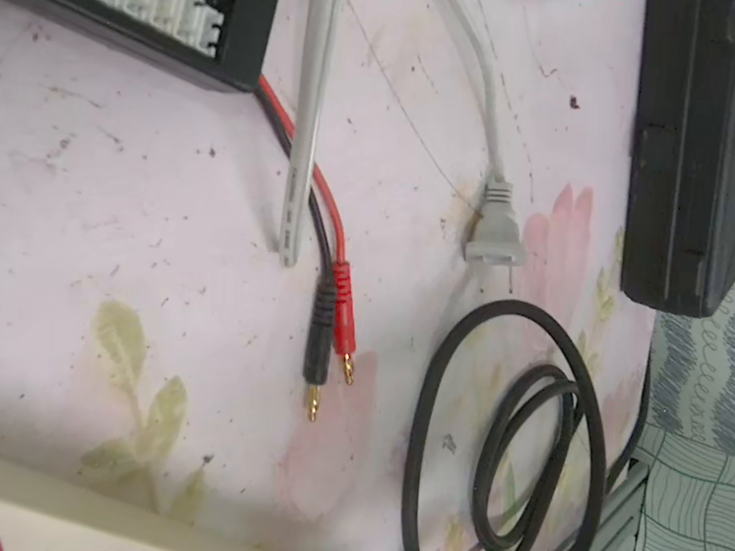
> Between the point at (251, 140) and the point at (383, 468), which is at greater depth?
point at (383, 468)
> Between the point at (175, 130) and the point at (367, 297), which is at greater depth?
point at (367, 297)
> Between the point at (203, 66) and the point at (605, 388), which is at greater depth?
point at (605, 388)
> The point at (524, 174): less than 0.77 meters from camera? (yes/no)
yes
